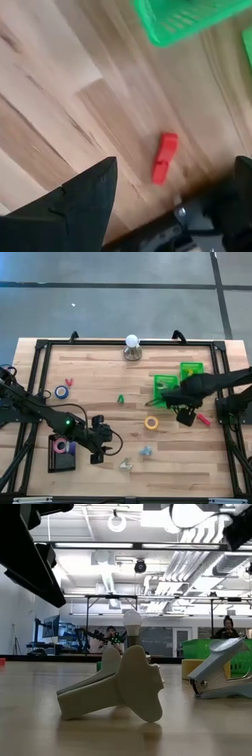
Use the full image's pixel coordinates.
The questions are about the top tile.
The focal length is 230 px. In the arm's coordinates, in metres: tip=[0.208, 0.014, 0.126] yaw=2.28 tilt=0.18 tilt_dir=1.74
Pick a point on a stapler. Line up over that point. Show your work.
Stapler: at (164, 157)
Spot straight below the gripper: (148, 83)
Gap right in the picture ≈ 0.019 m
Gap up in the picture ≈ -0.090 m
Picture right, in the arm's axes = (cos(yaw), sin(yaw)) = (cos(2.28), sin(2.28)) = (-0.651, 0.759)
Picture up, in the arm's axes = (-sin(yaw), cos(yaw)) = (-0.759, -0.651)
Move = gap right × picture right + gap up × picture up = 0.019 × (-0.651, 0.759) + (-0.090) × (-0.759, -0.651) = (0.056, 0.073) m
Target = tip + move = (0.208, 0.014) + (0.056, 0.073) = (0.264, 0.087) m
Distance to move = √(0.056² + 0.073²) = 0.092 m
Already lined up (within 0.02 m)? 0.092 ≥ 0.02, so no
